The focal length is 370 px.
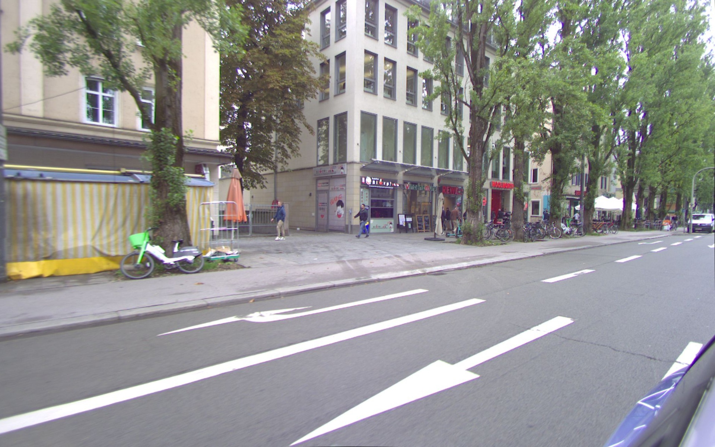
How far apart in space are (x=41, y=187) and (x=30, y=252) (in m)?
1.35

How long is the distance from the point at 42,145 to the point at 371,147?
17.1m

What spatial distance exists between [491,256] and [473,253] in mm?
859

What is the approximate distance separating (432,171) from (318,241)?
529 inches

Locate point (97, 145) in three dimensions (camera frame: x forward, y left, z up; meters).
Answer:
(12.60, 8.72, 2.41)

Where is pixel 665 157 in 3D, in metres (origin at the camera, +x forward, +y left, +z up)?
(38.22, -32.36, 6.17)

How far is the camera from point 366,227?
20.0m

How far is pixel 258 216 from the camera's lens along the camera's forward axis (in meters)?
21.5

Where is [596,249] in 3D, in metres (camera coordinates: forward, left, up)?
(16.51, -10.87, -1.31)

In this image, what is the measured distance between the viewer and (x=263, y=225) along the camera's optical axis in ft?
68.7

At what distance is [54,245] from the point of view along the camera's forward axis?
7.89 metres

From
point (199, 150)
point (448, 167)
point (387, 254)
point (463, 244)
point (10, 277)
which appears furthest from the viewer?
point (448, 167)

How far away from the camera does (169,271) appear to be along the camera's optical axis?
345 inches

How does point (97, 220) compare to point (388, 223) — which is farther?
point (388, 223)

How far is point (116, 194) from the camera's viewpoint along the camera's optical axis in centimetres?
887

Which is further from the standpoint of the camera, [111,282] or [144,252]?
[144,252]

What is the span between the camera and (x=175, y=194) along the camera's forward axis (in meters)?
8.82

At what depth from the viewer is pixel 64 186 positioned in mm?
8272

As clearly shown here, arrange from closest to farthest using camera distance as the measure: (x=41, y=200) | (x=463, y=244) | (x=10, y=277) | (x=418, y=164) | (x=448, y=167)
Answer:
1. (x=10, y=277)
2. (x=41, y=200)
3. (x=463, y=244)
4. (x=418, y=164)
5. (x=448, y=167)

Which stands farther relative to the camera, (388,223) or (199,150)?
(388,223)

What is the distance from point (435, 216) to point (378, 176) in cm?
504

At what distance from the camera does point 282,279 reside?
8.14 metres

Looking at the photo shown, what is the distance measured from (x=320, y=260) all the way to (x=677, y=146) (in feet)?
166
